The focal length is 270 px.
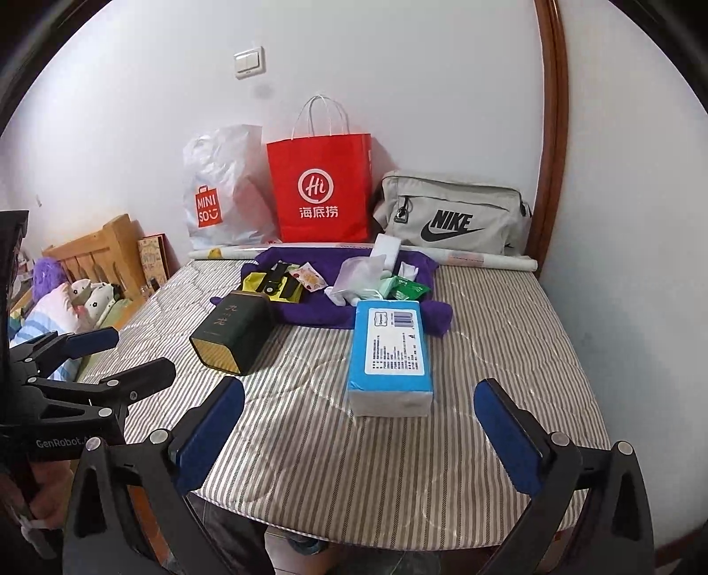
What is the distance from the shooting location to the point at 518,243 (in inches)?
27.18

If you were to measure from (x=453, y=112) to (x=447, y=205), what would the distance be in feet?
0.87

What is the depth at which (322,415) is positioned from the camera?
30.2 centimetres

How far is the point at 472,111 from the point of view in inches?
20.46

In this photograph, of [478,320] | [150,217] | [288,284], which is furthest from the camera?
[150,217]

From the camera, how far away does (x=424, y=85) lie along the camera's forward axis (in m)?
0.50

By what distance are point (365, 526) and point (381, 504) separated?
0.03 metres

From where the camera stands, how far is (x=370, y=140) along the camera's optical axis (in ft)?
1.98

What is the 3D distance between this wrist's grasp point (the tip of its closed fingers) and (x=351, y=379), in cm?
15.5

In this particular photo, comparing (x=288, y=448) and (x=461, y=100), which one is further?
(x=461, y=100)

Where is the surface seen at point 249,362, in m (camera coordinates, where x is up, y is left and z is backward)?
(-0.089, 0.157, -0.363)

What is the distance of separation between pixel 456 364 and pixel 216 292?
0.49m

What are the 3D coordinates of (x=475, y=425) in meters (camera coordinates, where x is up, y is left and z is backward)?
(-0.148, -0.138, -0.278)

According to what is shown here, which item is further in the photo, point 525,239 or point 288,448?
point 525,239

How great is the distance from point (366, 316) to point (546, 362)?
0.29m

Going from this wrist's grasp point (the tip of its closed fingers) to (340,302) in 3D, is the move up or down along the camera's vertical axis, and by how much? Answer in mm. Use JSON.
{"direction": "up", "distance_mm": 33}

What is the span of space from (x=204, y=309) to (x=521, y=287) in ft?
2.16

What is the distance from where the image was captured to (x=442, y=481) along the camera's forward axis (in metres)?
0.23

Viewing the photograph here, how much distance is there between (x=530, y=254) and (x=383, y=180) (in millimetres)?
492

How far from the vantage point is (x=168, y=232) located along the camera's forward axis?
0.82m

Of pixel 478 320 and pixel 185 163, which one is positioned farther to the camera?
pixel 185 163

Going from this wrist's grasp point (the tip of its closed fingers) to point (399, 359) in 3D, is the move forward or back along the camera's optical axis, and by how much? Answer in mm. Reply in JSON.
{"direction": "forward", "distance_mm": 166}

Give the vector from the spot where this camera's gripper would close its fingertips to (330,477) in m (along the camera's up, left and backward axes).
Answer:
(-0.149, 0.031, -0.112)

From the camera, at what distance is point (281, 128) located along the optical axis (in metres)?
0.60

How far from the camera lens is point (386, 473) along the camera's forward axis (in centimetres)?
24.2

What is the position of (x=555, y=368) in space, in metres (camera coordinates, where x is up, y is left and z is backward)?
(-0.105, -0.302, -0.333)

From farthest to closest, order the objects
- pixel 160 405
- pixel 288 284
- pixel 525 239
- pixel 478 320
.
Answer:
pixel 525 239
pixel 288 284
pixel 478 320
pixel 160 405
